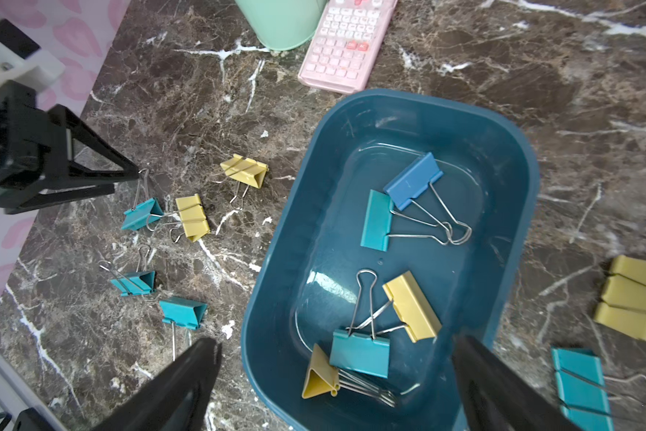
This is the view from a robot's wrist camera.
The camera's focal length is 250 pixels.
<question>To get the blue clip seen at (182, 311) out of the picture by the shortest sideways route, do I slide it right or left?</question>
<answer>Left.</answer>
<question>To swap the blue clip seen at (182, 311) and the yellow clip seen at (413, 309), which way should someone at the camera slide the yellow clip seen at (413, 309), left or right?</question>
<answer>Left.</answer>
